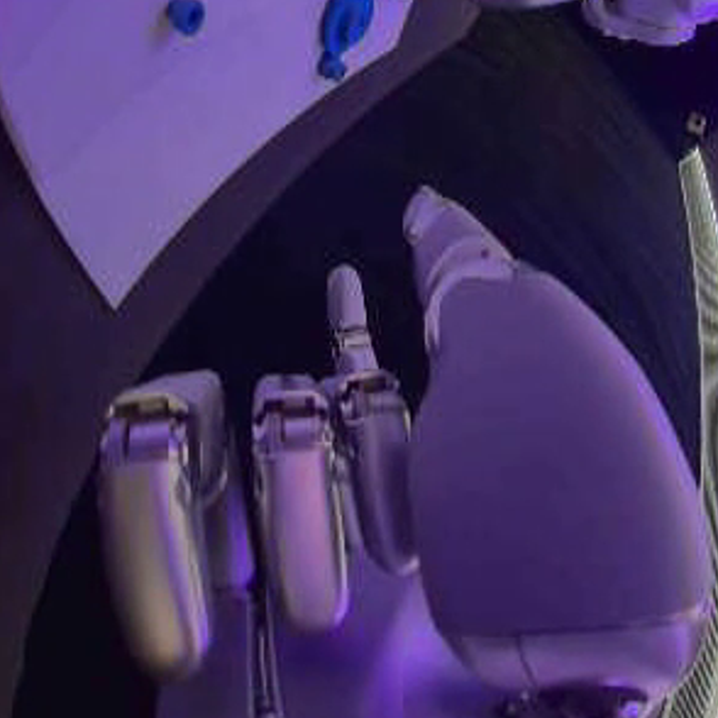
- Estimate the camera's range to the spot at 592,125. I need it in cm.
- Around 115.8 cm.
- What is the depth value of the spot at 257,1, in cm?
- About 14.8 cm.
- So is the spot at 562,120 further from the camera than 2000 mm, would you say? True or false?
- false
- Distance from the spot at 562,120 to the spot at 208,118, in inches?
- Somewhere around 58.8 in.
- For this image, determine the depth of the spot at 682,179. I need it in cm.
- 141.3 cm, roughly.
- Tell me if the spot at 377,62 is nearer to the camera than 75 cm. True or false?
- true
